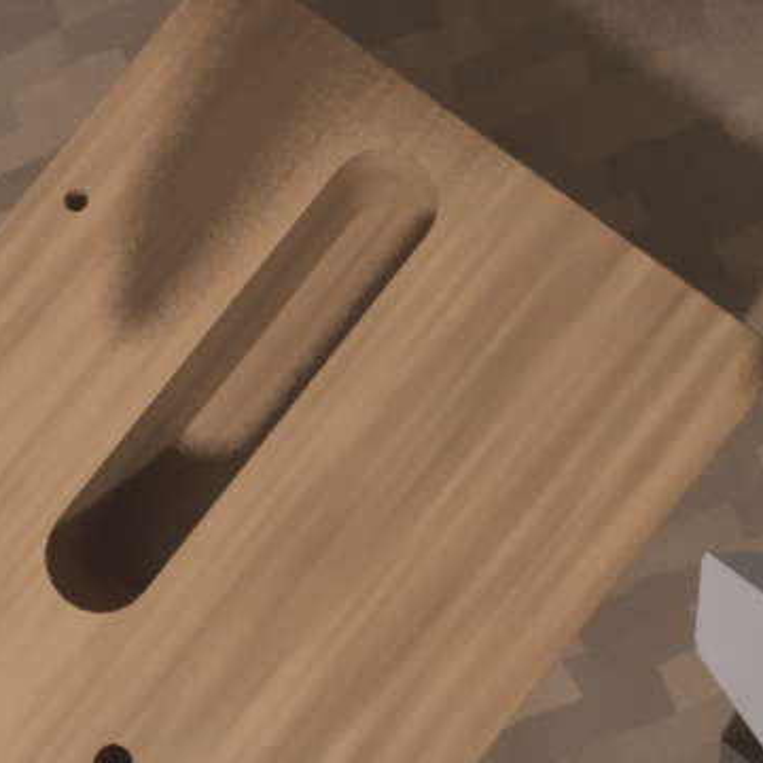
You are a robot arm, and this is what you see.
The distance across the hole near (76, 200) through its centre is 0.004 meters.
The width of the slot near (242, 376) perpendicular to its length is 0.019 meters.
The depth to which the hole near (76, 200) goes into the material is 0.006 meters.
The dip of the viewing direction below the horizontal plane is 83 degrees.
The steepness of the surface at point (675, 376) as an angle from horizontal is 0 degrees.
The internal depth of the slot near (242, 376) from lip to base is 0.035 meters.
